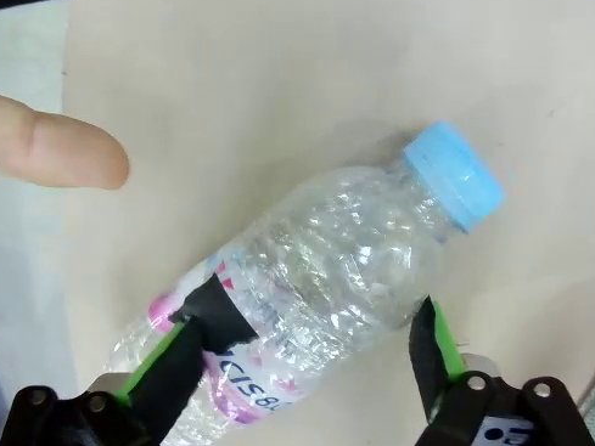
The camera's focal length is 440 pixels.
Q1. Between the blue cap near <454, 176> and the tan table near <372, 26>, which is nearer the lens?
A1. The blue cap is closer to the camera.

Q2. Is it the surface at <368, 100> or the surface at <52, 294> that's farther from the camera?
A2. The surface at <52, 294> is more distant.

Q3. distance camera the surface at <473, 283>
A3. It's 16.6 centimetres away.

